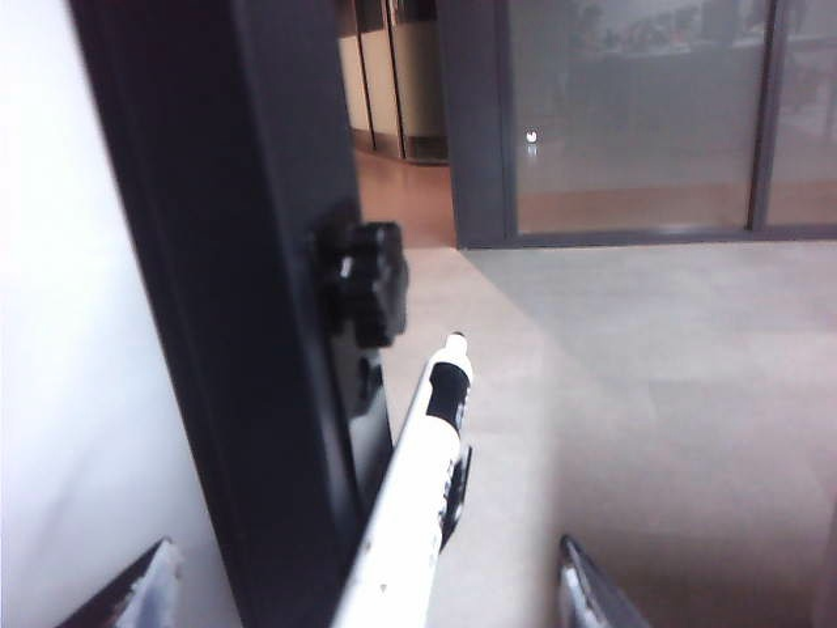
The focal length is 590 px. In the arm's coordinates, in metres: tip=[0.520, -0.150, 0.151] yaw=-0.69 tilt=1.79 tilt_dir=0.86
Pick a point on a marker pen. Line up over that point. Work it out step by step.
Marker pen: at (417, 492)
Spot straight below the gripper: (381, 624)
Offset right in the image ≈ 0.005 m
Offset up in the image ≈ 0.033 m
Image right, in the arm's axes = (cos(yaw), sin(yaw)) = (cos(-0.69), sin(-0.69)) = (0.771, -0.637)
Image up, in the arm's axes = (-sin(yaw), cos(yaw)) = (0.637, 0.771)
Move = offset right × image right + offset up × image up = 0.005 × (0.771, -0.637) + 0.033 × (0.637, 0.771) = (0.025, 0.022) m
New position = tip + move = (0.520, -0.150) + (0.025, 0.022) = (0.545, -0.128) m
Distance to move = √(0.025² + 0.022²) = 0.033 m
Lined up already (within 0.02 m)? 0.033 ≥ 0.02, so no
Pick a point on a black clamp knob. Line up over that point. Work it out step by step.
Black clamp knob: at (366, 281)
Spot straight below the gripper: (381, 624)
Offset right in the image ≈ 0.000 m
Offset up in the image ≈ 0.028 m
Image right, in the arm's axes = (cos(yaw), sin(yaw)) = (cos(-0.69), sin(-0.69)) = (0.771, -0.637)
Image up, in the arm's axes = (-sin(yaw), cos(yaw)) = (0.637, 0.771)
Move = offset right × image right + offset up × image up = 0.000 × (0.771, -0.637) + 0.028 × (0.637, 0.771) = (0.018, 0.022) m
New position = tip + move = (0.520, -0.150) + (0.018, 0.022) = (0.538, -0.128) m
Distance to move = √(0.018² + 0.022²) = 0.028 m
Lined up already (within 0.02 m)? 0.028 ≥ 0.02, so no
